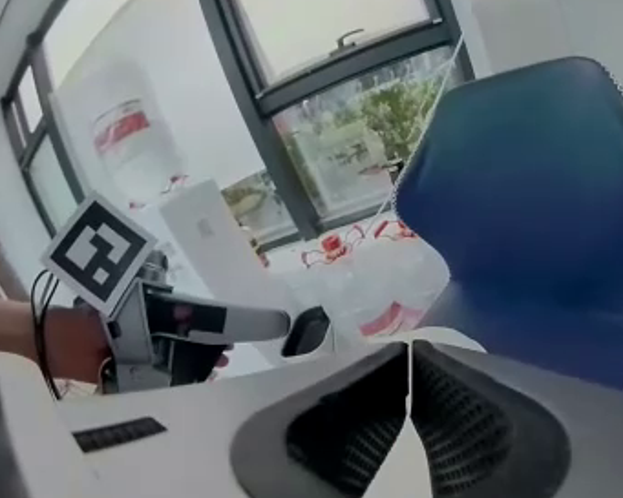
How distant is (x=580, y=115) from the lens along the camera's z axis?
207 millimetres

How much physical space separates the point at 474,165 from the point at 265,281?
960 mm

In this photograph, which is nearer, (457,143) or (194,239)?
(457,143)

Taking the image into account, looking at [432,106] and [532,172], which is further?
[432,106]

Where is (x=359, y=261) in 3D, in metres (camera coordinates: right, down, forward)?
(0.147, 0.043, 0.877)

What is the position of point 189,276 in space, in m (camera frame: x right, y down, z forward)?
(-0.399, 0.094, 0.937)

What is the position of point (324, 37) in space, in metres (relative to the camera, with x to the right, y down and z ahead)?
(-0.005, -0.887, 0.987)

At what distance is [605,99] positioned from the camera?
0.564ft

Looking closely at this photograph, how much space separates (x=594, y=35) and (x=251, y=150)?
4.608 feet

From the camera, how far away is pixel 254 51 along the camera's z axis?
1.11 metres

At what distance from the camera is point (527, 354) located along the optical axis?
33.5 cm

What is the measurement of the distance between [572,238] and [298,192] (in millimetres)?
1244

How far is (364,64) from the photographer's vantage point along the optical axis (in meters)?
0.97

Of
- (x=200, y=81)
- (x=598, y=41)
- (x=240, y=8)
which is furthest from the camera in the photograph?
(x=200, y=81)

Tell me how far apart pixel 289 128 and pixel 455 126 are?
105.6cm

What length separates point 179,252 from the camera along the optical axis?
0.89 metres

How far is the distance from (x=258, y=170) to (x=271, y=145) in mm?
195

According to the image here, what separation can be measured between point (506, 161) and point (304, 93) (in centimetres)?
103.2

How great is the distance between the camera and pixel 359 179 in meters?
1.36

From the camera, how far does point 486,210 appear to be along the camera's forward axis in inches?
14.87

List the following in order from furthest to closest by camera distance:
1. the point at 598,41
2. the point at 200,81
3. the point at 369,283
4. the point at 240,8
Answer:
the point at 200,81, the point at 240,8, the point at 369,283, the point at 598,41

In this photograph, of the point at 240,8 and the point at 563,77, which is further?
the point at 240,8

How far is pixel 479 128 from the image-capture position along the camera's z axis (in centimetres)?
34.7
